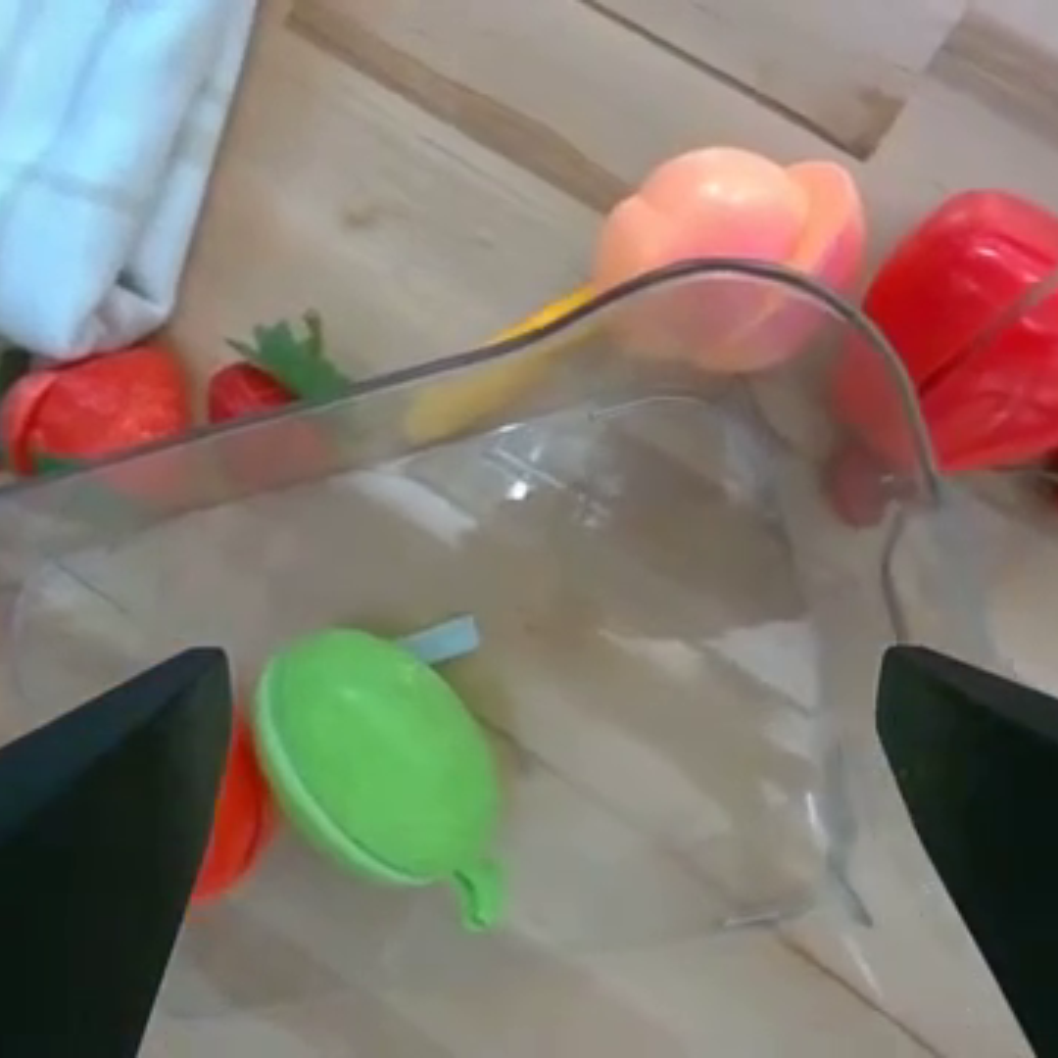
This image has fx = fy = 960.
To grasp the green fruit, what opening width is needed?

4.9 cm or so.

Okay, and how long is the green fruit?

It's about 7.0 cm long.

